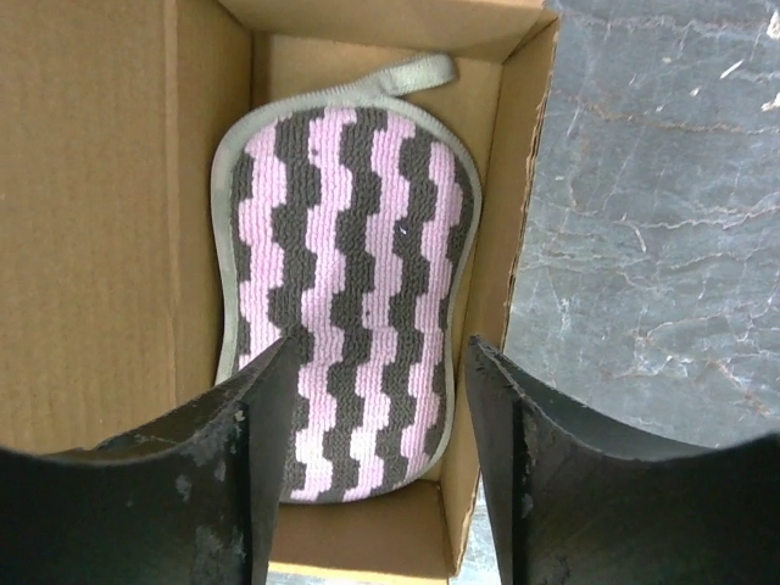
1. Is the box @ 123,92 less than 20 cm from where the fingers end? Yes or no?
yes
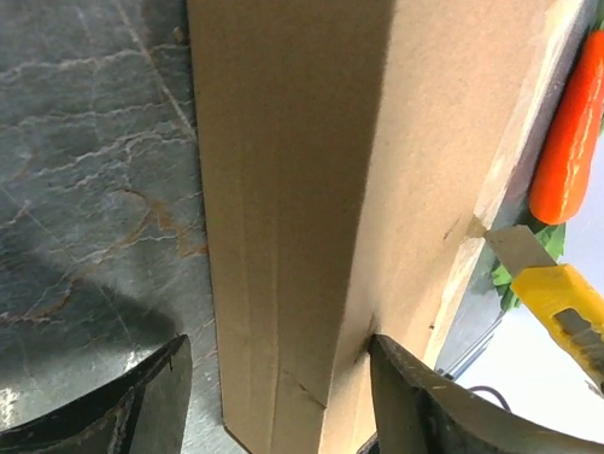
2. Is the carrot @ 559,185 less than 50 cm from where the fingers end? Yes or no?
yes
